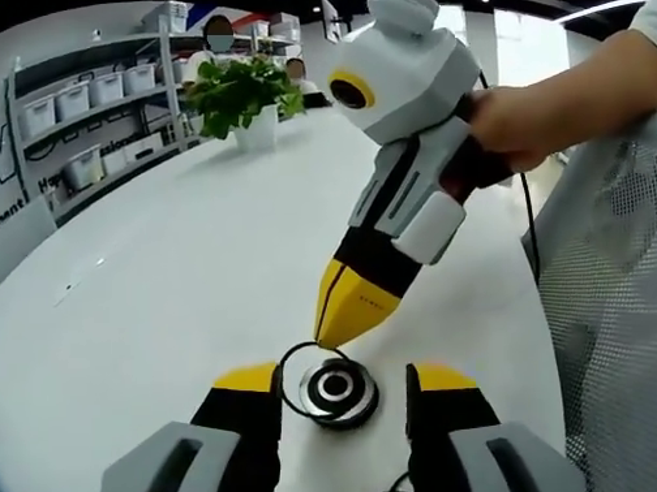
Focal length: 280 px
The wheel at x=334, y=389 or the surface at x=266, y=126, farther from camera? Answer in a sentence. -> Measured from the camera, the farther of the wheel at x=334, y=389 and the surface at x=266, y=126 is the surface at x=266, y=126.
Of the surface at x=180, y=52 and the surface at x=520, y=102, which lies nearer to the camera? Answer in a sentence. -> Of the surface at x=520, y=102 and the surface at x=180, y=52, the one nearer the lens is the surface at x=520, y=102.
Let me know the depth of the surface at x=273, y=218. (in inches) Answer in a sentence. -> The distance between the camera and the surface at x=273, y=218 comes out to 14.3 inches.
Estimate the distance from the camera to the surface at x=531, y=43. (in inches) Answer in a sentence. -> The estimated depth of the surface at x=531, y=43 from the camera is 121.1 inches.
